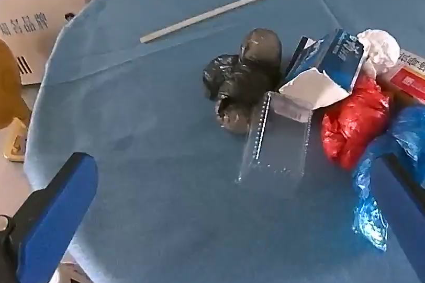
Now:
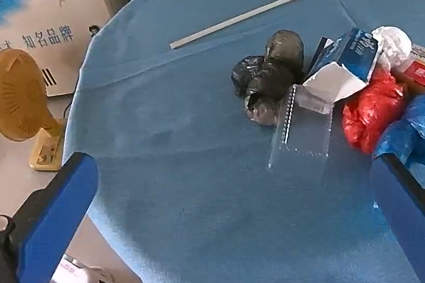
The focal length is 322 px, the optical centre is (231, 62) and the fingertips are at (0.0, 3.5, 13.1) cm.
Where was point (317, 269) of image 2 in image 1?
out of view
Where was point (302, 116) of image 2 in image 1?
[277, 124]
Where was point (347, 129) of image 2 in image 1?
[326, 141]
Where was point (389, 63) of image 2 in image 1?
[375, 70]
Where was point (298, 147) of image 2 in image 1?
[271, 162]
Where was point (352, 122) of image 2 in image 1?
[332, 134]
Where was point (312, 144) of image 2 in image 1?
[287, 156]
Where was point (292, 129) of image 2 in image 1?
[265, 139]
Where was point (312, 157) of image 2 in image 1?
[286, 173]
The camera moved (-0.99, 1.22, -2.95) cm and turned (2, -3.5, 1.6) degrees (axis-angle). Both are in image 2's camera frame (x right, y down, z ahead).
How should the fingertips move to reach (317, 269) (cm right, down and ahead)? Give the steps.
Same point in image 1: out of view, so can't triangulate
Depth: about 21.4 cm
Right of the camera: about 6.9 cm
Down from the camera: about 16.7 cm
From the fingertips = (right, down, depth) - fingertips = (6.9, 16.7, 21.4) - (0.0, 3.5, 13.1) = (6.9, 13.2, 8.3) cm
Between the fingers? no
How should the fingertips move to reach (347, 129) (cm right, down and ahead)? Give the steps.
Same point in image 1: (326, 141)
Lens distortion: small
Without the rotation = (326, 141) rotated by (-2, 3.5, -1.6) degrees = (351, 152)
Parallax in y = 152 - 129 = 23 px
Pixels from centre = 152 - 62 = 90 px
Depth = (focal length * move down - pixels from centre * move ahead) / parallax = (322 * 1.22 - 90 * (-2.95)) / 23 = (392.84 - (-265.5)) / 23 = 658.34 / 23 = 28.6 cm
Right of the camera: about 11.0 cm
Down from the camera: about 6.3 cm
From the fingertips = (right, down, depth) - fingertips = (11.0, 6.3, 28.6) - (0.0, 3.5, 13.1) = (11.0, 2.8, 15.5) cm
Between the fingers? no
